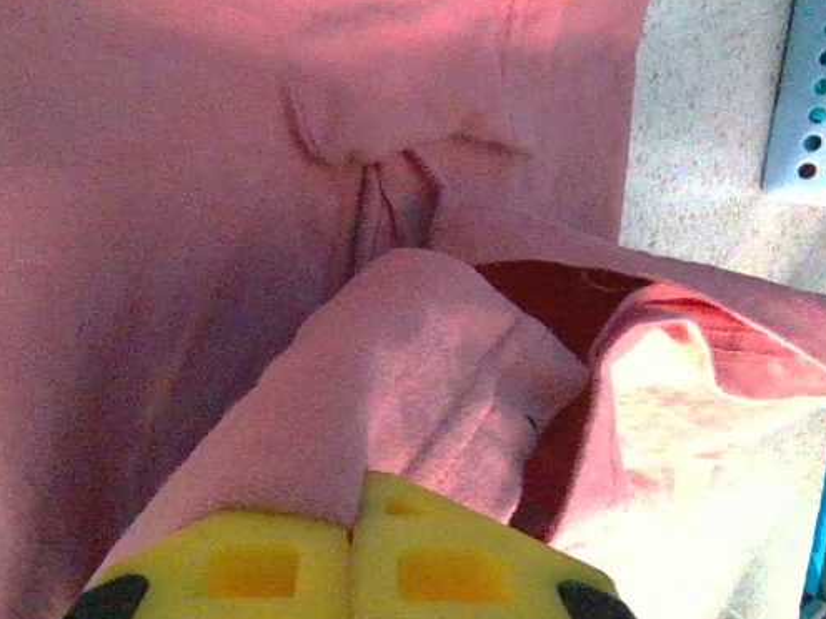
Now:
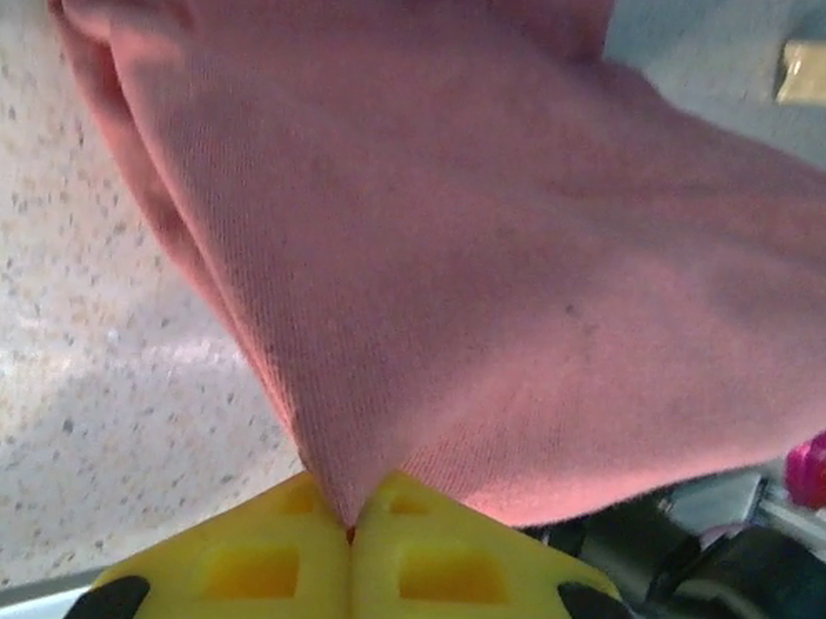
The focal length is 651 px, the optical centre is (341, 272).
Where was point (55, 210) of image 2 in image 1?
out of view
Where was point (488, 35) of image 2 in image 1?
hidden
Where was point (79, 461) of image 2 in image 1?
out of view
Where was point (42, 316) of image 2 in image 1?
out of view
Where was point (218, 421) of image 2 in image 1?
out of view
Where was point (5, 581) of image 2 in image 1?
out of view
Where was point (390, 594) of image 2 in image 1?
on the gripper
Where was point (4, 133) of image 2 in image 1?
out of view
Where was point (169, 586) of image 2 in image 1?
on the gripper
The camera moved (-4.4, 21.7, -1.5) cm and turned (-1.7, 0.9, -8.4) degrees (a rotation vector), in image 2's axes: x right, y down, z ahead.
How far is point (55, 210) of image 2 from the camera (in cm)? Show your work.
In image 1: out of view, so can't triangulate
Depth by eye ≈ 20.4 cm
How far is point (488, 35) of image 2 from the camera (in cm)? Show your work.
In image 1: hidden, so can't triangulate
Depth by eye ≈ 25.9 cm
